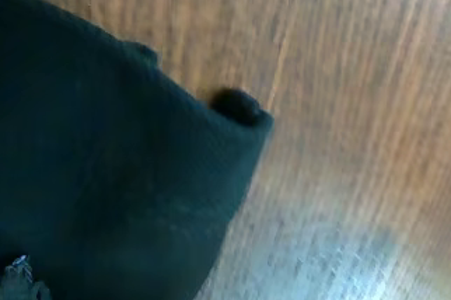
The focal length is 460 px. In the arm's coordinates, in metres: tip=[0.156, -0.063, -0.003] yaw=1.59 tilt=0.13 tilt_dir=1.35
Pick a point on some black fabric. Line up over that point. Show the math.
Black fabric: pixel (7, 142)
Where the gripper would land: (241, 243)
Error right in the image ≈ -0.043 m
Error up in the image ≈ 0.032 m
Image right, in the arm's axes = (cos(yaw), sin(yaw)) = (cos(1.59), sin(1.59)) = (-0.019, 1.000)
Image up, in the arm's axes = (-sin(yaw), cos(yaw)) = (-1.000, -0.019)
Move = error right × image right + error up × image up = -0.043 × (-0.019, 1.000) + 0.032 × (-1.000, -0.019) = (-0.031, -0.044) m
Goal = tip + move = (0.156, -0.063) + (-0.031, -0.044) = (0.125, -0.107) m
Length of the move = √((-0.031)² + (-0.044)²) = 0.054 m
Lined up before moving (within 0.02 m)? 0.054 ≥ 0.02, so no
